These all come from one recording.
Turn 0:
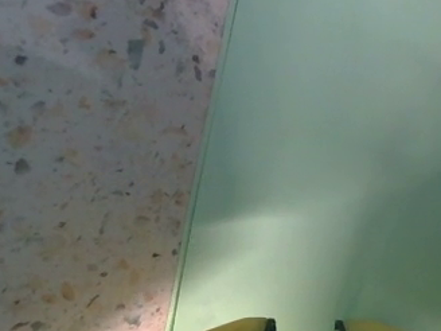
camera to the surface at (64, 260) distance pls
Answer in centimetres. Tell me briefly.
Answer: 8.7 centimetres from the camera.
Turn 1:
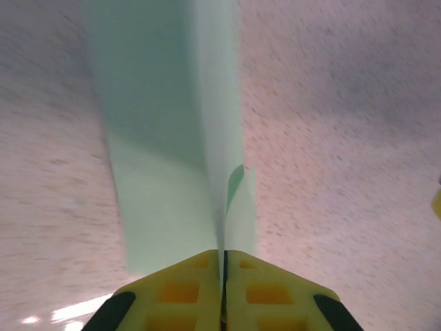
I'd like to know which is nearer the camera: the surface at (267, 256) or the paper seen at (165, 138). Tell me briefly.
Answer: Going with the paper seen at (165, 138).
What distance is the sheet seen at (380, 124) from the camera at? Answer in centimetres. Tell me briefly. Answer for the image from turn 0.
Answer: Maybe 10.9 centimetres.
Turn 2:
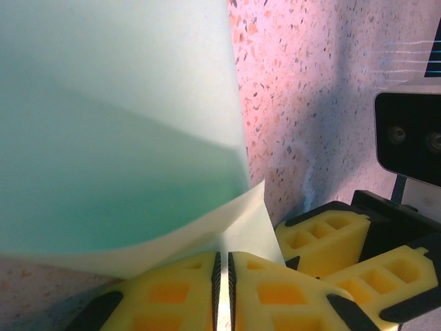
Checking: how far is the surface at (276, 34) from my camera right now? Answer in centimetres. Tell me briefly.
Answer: That's 9.7 centimetres.
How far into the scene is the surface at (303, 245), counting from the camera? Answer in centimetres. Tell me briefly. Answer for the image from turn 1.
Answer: I'd say 27.0 centimetres.
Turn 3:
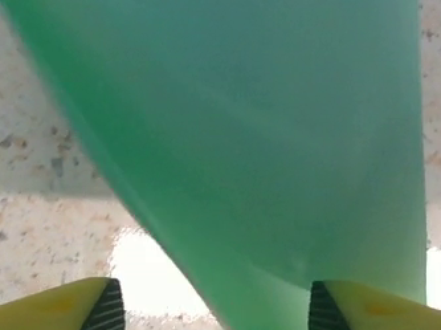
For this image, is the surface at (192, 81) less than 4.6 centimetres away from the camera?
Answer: no
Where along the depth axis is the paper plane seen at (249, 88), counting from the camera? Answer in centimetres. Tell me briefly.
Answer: Maybe 10.2 centimetres.
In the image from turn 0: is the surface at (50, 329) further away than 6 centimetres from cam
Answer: yes
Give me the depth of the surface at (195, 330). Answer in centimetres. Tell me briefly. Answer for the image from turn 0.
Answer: Depth: 11.0 centimetres.
